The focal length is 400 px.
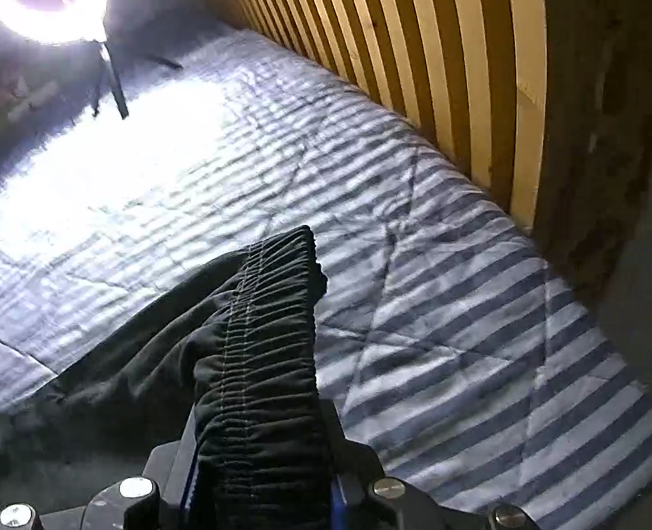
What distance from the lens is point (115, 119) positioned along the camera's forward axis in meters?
0.629

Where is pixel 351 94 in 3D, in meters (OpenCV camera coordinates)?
(0.034, -0.193, 0.439)

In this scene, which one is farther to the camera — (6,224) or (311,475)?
(6,224)

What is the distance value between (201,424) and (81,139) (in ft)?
2.436

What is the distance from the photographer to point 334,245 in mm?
301

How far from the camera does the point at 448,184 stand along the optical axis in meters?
0.310

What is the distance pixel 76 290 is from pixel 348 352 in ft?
0.989

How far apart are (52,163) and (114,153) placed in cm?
21.0

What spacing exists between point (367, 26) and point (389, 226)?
0.678ft

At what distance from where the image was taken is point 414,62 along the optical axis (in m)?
0.319

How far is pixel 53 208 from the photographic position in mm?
502

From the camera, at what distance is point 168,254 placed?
14.01 inches

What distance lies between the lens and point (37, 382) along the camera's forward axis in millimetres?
303

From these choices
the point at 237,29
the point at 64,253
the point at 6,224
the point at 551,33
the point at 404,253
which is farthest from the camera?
the point at 237,29

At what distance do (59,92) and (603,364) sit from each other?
4.928ft

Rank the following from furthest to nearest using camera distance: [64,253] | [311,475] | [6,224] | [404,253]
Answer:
[6,224], [64,253], [404,253], [311,475]

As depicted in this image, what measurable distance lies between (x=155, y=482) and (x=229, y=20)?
0.974 meters

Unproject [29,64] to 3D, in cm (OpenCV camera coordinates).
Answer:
(-95.7, -72.9, 100.5)

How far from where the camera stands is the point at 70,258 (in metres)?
0.408

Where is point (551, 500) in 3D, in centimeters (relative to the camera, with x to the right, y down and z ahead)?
(12.0, 11.2, 15.9)

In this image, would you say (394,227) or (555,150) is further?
(394,227)

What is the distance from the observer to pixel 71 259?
1.331 ft

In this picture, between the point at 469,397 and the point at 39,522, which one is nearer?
the point at 39,522
